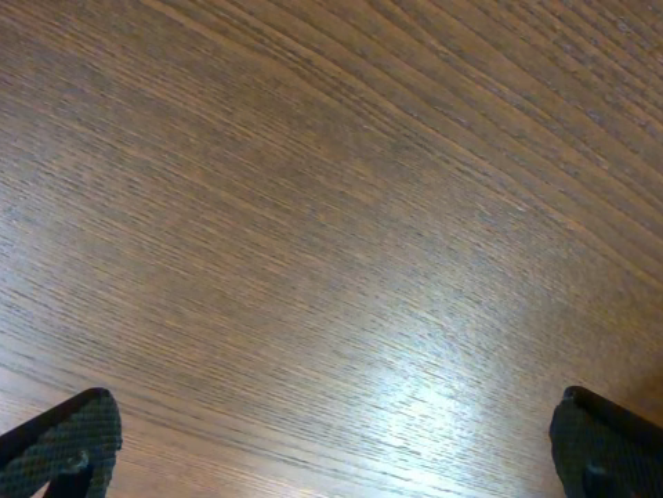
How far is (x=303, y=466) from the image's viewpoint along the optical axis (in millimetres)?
223

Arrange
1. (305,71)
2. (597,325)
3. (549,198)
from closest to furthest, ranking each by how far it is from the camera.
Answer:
(305,71) < (549,198) < (597,325)

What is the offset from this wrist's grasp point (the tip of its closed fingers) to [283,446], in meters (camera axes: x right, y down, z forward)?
(-0.025, 0.061, 0.121)

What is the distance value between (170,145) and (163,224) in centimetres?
2.9

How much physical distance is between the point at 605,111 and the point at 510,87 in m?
0.035

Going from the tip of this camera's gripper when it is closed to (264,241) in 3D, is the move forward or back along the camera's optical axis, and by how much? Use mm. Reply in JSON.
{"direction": "forward", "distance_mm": 71}

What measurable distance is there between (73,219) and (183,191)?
0.041m

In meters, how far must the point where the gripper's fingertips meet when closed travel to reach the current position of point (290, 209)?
0.083

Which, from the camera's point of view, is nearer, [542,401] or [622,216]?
[622,216]

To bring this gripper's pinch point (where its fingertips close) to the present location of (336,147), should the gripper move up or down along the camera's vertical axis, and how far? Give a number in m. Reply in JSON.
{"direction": "up", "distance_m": 0.068}

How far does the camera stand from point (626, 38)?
137mm

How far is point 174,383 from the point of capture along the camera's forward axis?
196 mm

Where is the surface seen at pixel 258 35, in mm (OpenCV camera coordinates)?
(-22, -64, 135)

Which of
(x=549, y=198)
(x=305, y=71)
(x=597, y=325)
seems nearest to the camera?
(x=305, y=71)

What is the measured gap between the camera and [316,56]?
5.44 inches

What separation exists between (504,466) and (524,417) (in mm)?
37

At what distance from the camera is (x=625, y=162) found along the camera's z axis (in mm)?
156

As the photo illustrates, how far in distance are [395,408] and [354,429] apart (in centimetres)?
2.3

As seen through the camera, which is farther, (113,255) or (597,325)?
(597,325)

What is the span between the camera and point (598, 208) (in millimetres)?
163

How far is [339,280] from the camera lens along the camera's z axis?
17.5 centimetres

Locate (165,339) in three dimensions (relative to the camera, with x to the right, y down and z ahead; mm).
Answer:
(-68, 37, 185)

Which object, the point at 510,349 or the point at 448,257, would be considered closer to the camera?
the point at 448,257

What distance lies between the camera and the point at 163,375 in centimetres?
19.4

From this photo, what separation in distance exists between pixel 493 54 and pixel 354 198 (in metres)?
0.064

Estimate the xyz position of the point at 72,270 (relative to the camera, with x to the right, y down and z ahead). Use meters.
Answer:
(-0.097, 0.008, 0.170)

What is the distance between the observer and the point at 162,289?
0.573 ft
